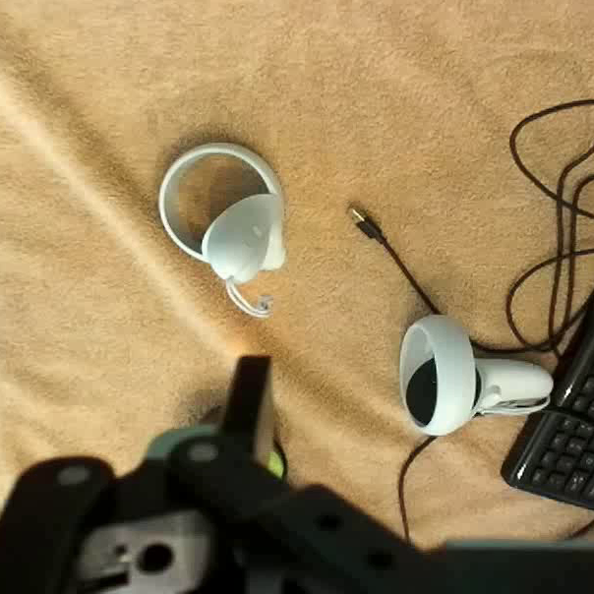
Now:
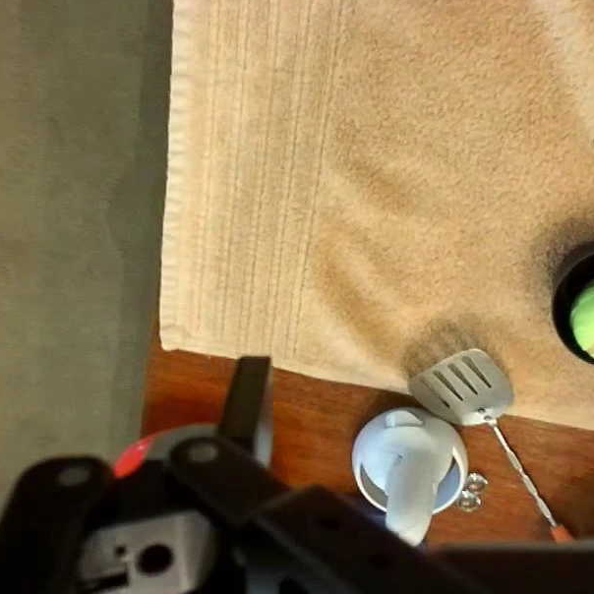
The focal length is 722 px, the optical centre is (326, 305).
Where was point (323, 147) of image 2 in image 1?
out of view
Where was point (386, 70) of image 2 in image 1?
[23, 300]
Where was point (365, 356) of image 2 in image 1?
hidden
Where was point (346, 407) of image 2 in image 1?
hidden
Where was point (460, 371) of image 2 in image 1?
hidden
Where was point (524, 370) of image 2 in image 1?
hidden
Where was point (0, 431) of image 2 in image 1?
out of view
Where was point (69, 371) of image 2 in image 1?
out of view
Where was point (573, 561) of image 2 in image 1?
on the gripper
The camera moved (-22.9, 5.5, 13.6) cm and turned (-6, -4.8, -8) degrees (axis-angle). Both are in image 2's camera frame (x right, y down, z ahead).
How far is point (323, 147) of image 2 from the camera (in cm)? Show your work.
In image 1: out of view, so can't triangulate
Depth ≈ 49.3 cm
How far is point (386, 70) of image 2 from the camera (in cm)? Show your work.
In image 1: (23, 300)
Lens distortion: small
Without the rotation = (23, 300) rotated by (6, 4.8, 8) degrees = (98, 188)
Disparity in x = 98 − 386 = -288 px
Pixels from centre = 98 − 326 = -228 px
Depth = (focal length × move right − pixels from centre × move ahead) / disparity = (722 × (-22.9) − (-228) × 13.6) / (-288) = (-16533.8 − (-3100.8)) / (-288) = -13433 / (-288) = 46.6 cm
